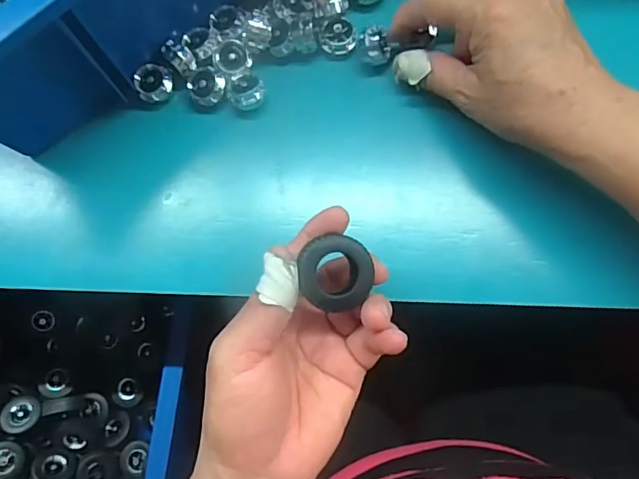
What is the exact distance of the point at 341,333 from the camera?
27.1 centimetres

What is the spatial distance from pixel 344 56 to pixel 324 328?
7.43 inches

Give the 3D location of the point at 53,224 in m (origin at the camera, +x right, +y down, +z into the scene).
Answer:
(-0.173, -0.010, 0.327)

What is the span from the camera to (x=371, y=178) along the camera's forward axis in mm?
329

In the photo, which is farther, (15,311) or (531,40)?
(15,311)

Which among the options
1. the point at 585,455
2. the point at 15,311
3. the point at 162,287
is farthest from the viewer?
the point at 15,311

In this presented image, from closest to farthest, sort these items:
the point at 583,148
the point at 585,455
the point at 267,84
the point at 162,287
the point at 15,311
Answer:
the point at 583,148
the point at 162,287
the point at 267,84
the point at 585,455
the point at 15,311

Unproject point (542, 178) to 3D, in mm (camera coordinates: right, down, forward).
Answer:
(136, -37, 312)

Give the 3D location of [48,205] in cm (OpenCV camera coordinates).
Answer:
(-17.8, -2.2, 33.1)

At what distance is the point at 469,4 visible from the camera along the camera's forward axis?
0.277 m

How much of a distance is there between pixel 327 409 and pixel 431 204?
0.143 meters

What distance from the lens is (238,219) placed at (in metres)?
0.324

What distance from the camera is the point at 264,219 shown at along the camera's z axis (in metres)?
0.321

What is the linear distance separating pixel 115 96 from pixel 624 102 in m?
0.300

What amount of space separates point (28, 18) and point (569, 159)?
27.6 centimetres

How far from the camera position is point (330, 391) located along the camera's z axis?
10.06 inches

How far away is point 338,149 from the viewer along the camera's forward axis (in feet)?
1.097

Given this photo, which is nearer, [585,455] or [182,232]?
[182,232]

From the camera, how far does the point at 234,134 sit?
1.109 feet

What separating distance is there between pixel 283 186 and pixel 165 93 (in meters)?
0.102

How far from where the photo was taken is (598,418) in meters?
0.434

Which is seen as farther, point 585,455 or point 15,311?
point 15,311

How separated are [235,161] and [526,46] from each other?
185 mm
